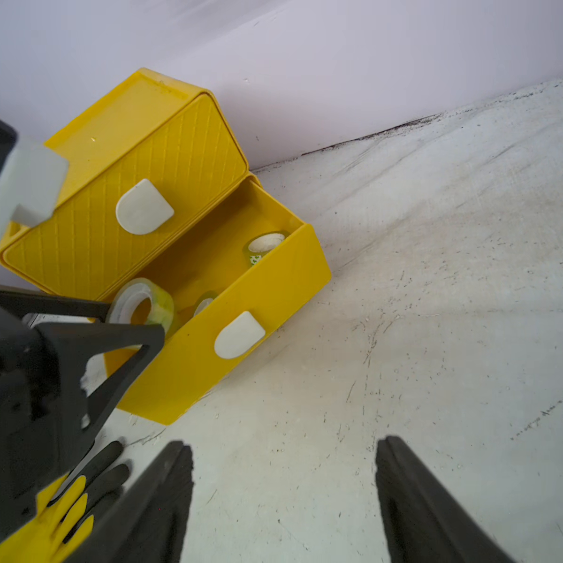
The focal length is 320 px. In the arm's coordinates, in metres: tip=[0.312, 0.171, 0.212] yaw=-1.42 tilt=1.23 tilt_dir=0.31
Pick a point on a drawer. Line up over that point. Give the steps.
Drawer: pixel (274, 292)
Where the gripper would land: (391, 529)
Error right in the image ≈ -0.041 m
Error up in the image ≈ 0.129 m
Image right, in the arm's axes = (cos(yaw), sin(yaw)) = (cos(-1.42), sin(-1.42)) = (0.150, -0.989)
Image up, in the arm's axes = (-sin(yaw), cos(yaw)) = (0.989, 0.150)
Move = error right × image right + error up × image up = -0.041 × (0.150, -0.989) + 0.129 × (0.989, 0.150) = (0.121, 0.060) m
Goal = tip + move = (0.312, 0.171) + (0.121, 0.060) = (0.433, 0.231) m
Distance to move = √(0.121² + 0.060²) = 0.135 m
Lined up to begin with (within 0.02 m)? 0.135 ≥ 0.02, so no
